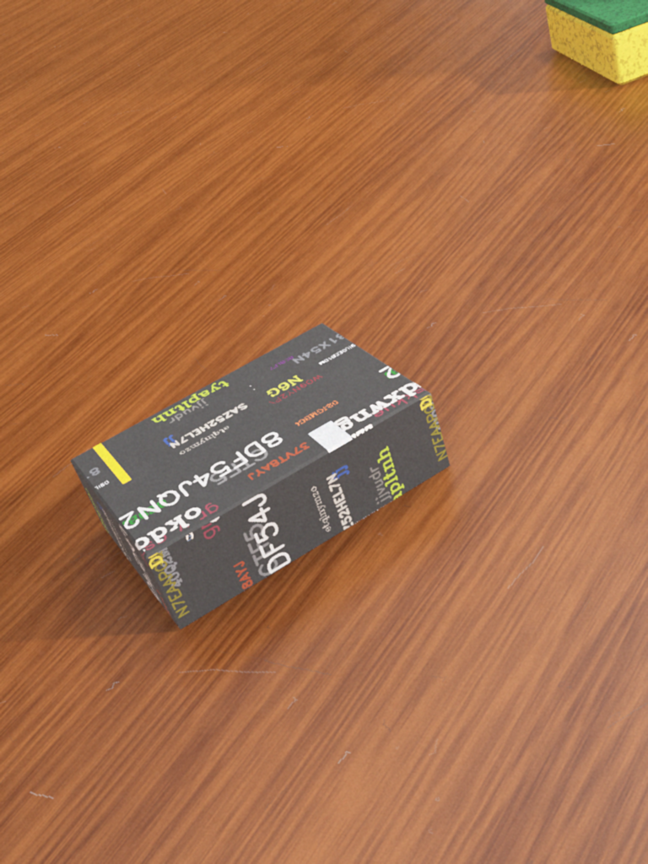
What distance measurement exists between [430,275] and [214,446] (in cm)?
16.1

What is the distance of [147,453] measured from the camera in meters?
0.384

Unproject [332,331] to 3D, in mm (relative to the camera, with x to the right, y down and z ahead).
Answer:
(3, -36, 416)

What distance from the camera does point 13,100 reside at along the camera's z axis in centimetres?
90.8

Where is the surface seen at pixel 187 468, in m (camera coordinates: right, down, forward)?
(-0.044, 0.012, 0.370)

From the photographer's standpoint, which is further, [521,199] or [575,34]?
[575,34]

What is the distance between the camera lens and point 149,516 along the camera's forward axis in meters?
0.355

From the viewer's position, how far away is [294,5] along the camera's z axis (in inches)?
35.79

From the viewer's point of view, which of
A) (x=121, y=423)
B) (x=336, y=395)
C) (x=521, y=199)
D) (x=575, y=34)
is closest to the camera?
(x=336, y=395)

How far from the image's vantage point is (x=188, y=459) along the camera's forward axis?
0.375 meters

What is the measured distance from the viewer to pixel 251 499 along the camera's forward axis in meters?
0.350

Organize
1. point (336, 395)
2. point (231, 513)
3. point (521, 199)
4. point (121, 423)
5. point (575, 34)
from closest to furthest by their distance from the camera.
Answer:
point (231, 513)
point (336, 395)
point (121, 423)
point (521, 199)
point (575, 34)

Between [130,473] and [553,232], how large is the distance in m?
0.224

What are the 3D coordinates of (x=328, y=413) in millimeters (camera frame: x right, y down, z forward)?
(2, -6, 374)

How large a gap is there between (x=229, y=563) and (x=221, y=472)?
2.9 cm

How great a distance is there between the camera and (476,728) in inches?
11.67

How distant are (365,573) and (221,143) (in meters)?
0.414

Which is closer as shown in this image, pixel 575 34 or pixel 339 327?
pixel 339 327

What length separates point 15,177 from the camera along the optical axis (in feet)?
2.476

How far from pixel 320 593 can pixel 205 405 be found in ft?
0.276

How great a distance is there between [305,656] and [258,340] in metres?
0.190

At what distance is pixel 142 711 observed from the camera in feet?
1.095
